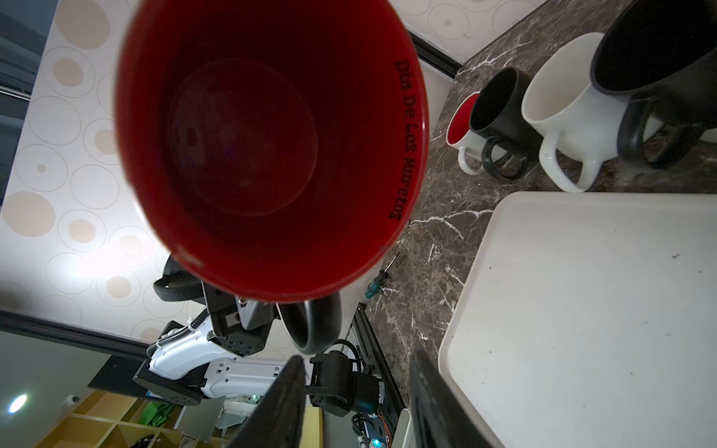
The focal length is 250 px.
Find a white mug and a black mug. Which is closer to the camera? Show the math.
White mug: at (573, 115), depth: about 22.8 cm
Black mug: at (655, 55), depth: about 19.7 cm
Depths: 19.7 < 22.8
Closer: black mug
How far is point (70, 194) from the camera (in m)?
0.624
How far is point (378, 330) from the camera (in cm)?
62.4
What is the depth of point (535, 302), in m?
0.282
